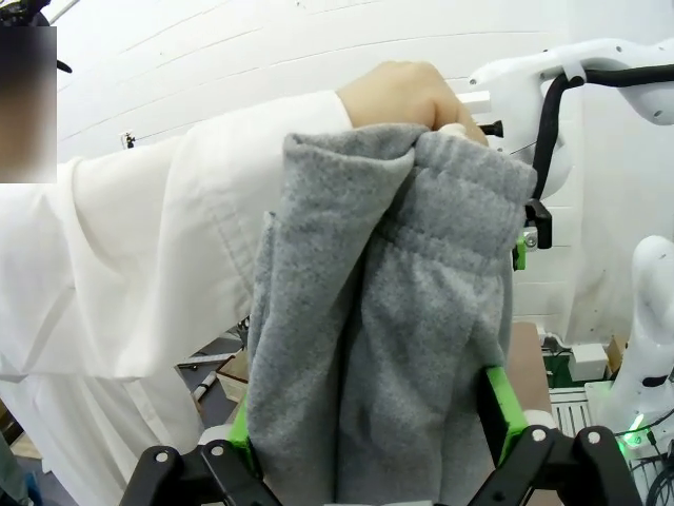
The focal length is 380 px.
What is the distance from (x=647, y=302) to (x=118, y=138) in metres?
2.65

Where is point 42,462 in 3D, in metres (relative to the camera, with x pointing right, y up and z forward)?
(-1.663, -1.168, 1.460)

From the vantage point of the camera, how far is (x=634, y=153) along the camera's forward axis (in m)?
1.24

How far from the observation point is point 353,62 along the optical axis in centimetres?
159.9

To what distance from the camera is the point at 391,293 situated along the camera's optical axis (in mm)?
115

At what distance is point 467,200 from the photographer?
0.11 m

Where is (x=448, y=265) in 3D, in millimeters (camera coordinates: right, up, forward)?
(34, -2, 111)

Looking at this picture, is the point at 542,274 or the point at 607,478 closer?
the point at 607,478

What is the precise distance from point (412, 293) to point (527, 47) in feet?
5.70

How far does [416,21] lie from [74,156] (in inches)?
96.39

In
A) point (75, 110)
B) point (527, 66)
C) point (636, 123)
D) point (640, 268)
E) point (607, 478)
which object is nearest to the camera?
point (607, 478)

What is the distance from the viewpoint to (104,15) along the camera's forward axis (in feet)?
5.73

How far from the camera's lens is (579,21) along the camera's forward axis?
1.15 m

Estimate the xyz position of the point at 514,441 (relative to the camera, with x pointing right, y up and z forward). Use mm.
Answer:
(52, -54, 93)

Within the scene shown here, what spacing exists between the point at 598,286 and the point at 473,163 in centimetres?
188.9

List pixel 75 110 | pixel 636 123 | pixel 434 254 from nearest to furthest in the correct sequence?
pixel 434 254 < pixel 636 123 < pixel 75 110

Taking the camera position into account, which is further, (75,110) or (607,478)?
(75,110)

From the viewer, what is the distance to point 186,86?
1.85 meters

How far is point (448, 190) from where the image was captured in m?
0.11

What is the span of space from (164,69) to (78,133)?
0.95 meters

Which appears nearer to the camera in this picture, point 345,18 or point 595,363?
point 595,363

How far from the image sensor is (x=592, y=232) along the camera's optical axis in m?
1.45

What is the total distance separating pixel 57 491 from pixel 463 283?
222.5 centimetres
